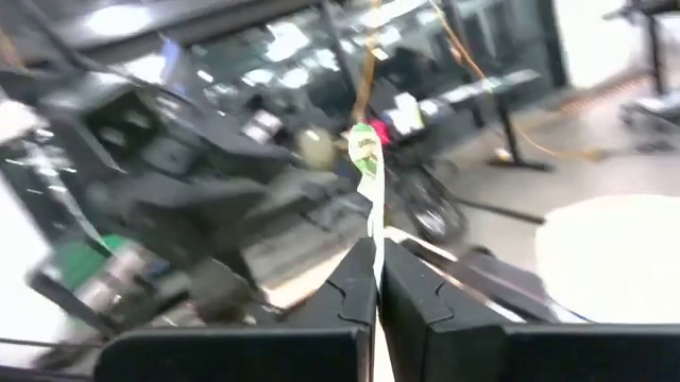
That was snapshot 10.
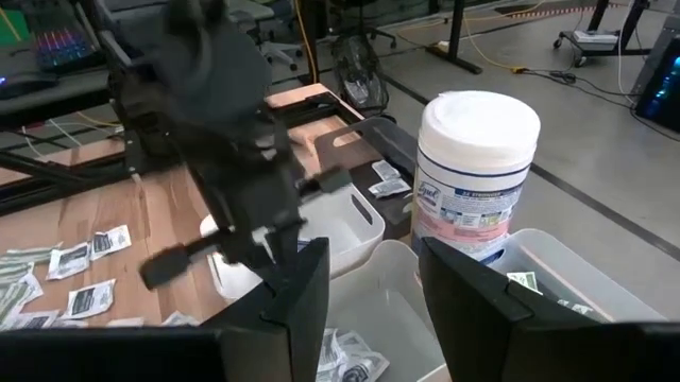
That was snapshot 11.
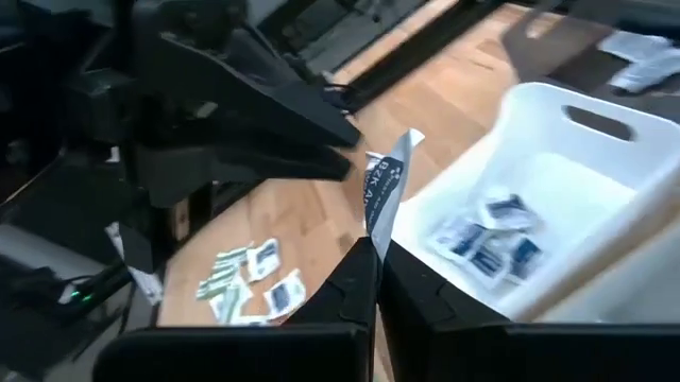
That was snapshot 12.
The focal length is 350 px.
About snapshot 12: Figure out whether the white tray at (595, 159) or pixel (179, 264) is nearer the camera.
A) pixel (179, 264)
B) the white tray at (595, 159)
B
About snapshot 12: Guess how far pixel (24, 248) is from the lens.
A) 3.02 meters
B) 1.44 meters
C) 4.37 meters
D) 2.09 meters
D
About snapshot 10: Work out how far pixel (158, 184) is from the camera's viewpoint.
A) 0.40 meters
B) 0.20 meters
B
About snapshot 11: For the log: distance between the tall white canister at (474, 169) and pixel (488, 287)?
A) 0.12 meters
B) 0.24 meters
B
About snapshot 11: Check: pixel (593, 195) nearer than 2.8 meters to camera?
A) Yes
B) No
A
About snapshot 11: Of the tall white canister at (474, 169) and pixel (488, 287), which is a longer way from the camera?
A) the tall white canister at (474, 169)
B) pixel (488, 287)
A
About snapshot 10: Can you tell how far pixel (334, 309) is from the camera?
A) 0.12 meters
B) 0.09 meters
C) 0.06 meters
C
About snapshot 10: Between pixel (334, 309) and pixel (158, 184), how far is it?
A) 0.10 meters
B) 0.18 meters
B
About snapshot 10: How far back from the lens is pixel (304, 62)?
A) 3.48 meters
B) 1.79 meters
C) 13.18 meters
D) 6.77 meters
A
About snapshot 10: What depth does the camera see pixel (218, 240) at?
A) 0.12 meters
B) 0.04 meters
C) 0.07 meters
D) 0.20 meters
D
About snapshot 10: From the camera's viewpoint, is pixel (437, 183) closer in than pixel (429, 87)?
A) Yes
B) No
A
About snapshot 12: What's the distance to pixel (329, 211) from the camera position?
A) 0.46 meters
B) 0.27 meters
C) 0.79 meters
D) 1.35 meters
A
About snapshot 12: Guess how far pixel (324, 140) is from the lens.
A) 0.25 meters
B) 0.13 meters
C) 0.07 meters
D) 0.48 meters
B
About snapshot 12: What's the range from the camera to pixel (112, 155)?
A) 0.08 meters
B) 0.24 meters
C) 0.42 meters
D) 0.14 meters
D
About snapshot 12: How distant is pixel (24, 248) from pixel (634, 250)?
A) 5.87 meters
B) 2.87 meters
B
